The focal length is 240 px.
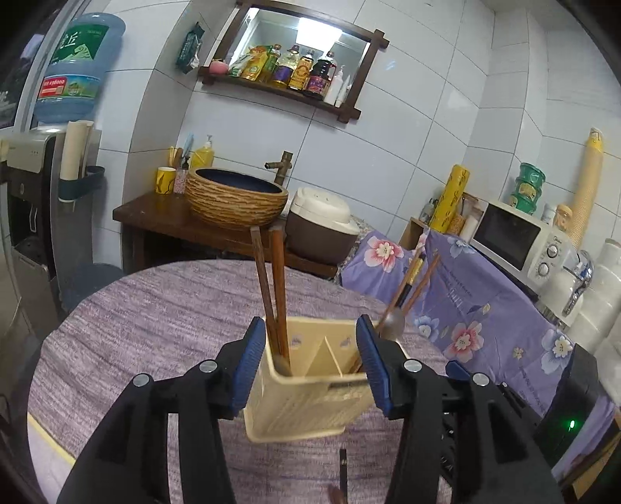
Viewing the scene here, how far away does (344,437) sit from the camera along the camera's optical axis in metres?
0.26

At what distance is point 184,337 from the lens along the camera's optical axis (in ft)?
1.04

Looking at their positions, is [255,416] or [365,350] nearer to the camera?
[365,350]

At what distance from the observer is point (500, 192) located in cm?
84.5

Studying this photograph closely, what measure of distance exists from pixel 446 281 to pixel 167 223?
41.67 inches

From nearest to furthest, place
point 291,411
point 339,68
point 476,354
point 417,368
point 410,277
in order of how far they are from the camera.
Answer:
1. point 417,368
2. point 291,411
3. point 410,277
4. point 476,354
5. point 339,68

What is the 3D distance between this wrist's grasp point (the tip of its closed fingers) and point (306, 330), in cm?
10.2

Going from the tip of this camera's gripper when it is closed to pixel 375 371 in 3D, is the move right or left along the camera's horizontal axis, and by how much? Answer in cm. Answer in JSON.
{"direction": "right", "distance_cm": 2.5}

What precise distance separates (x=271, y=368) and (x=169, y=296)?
0.32 metres

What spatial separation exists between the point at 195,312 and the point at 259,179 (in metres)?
0.74

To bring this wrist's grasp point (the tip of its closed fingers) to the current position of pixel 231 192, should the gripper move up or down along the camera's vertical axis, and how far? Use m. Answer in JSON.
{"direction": "up", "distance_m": 0.234}

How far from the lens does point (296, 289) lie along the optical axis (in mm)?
560

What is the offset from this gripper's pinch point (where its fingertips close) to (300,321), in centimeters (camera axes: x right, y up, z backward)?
(-1.0, -2.4, -8.9)

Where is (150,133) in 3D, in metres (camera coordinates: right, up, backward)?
(-0.599, 0.470, -0.640)

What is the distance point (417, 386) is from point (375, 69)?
129.4 cm

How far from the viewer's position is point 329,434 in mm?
253

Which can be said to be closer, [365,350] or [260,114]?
[365,350]

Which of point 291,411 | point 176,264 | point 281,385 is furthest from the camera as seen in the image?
point 176,264

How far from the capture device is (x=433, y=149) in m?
1.08

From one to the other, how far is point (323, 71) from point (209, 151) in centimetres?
61.1

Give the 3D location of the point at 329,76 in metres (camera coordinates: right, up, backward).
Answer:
(0.079, 0.785, -0.793)

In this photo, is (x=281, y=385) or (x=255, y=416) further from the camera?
(x=255, y=416)

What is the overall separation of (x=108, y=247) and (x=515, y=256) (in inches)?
61.76

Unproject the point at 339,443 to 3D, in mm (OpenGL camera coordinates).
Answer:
(37, -241, -244)

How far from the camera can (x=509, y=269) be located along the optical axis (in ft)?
2.21

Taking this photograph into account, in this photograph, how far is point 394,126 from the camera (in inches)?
39.88

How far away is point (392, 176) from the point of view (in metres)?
1.13
